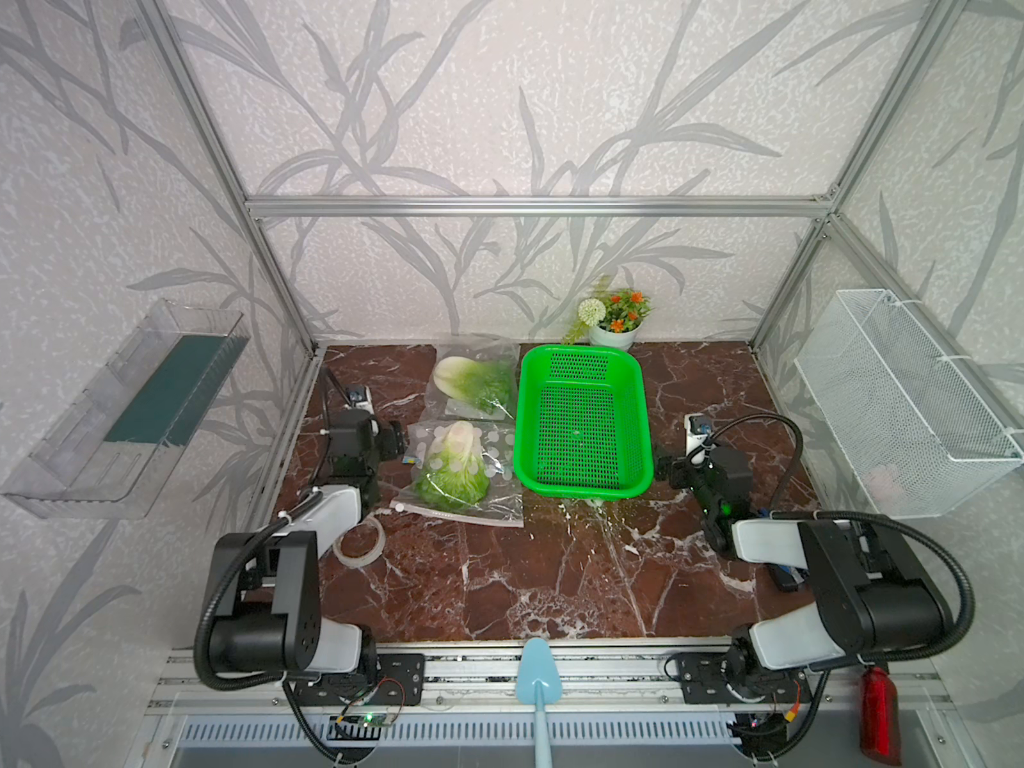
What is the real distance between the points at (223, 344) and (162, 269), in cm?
18.2
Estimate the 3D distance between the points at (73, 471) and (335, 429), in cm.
32.2
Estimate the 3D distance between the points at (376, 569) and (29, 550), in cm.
46.8
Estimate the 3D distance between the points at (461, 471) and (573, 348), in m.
0.391
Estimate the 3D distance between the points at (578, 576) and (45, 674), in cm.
74.3
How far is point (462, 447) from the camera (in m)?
0.936
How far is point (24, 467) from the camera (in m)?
0.545
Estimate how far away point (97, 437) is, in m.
0.647
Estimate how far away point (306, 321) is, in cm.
120.2
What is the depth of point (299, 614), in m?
0.438
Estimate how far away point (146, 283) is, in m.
0.728
